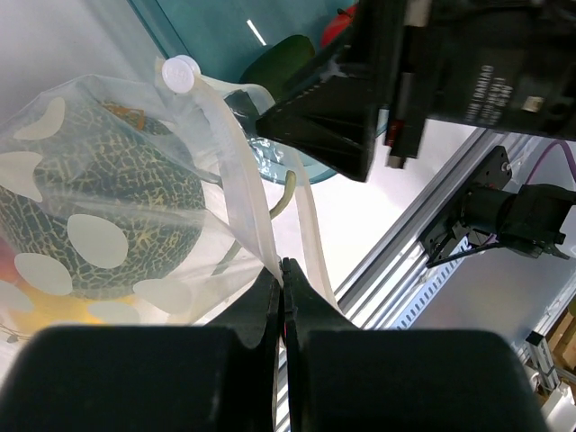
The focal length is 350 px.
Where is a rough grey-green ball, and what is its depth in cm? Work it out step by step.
Location: (148, 198)
Endpoints: (18, 252), (168, 154)
Size in pixels = √((168 − 18)² + (252 − 154)²) = 179 px
Physical size ≈ 8.8 cm
Distance = focal length × physical size ÷ size in pixels = 350 × 8.8 ÷ 179 = 17.2 cm
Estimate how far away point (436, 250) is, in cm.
52.1
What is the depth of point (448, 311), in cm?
59.7
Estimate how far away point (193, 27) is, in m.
0.288
